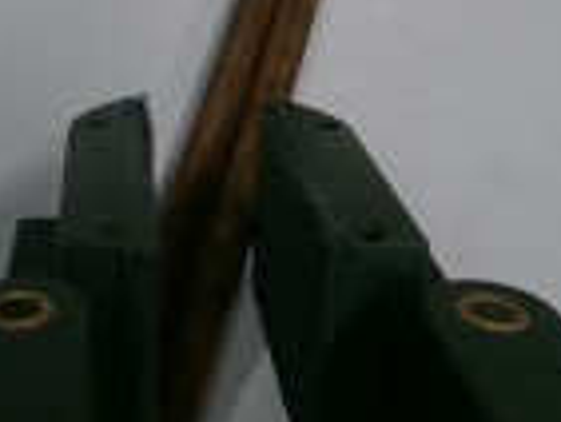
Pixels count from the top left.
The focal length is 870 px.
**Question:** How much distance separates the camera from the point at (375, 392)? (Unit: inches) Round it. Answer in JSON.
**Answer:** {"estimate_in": 3}

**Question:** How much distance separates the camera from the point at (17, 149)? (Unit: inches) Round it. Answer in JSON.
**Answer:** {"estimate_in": 5}

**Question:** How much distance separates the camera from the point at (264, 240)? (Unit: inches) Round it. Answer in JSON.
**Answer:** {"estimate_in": 4}

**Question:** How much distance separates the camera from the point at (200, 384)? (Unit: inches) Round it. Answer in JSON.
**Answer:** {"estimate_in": 4}

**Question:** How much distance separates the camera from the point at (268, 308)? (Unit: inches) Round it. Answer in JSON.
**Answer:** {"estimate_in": 4}

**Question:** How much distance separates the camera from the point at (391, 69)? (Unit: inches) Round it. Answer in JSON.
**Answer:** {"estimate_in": 5}

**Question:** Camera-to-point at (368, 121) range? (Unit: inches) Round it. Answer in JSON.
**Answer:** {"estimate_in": 5}

